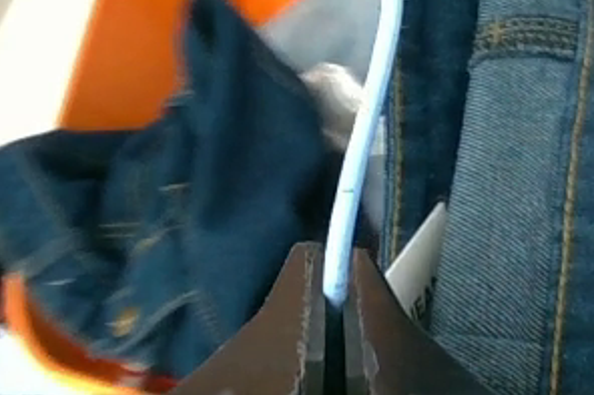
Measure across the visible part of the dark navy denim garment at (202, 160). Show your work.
Physical size ≈ 19.5 cm
Endpoints: (39, 303), (298, 78)
Size in the image = √((298 - 39)² + (303 - 78)²) = 343 px
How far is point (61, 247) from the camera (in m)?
0.441
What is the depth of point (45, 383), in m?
0.632
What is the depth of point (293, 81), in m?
0.433
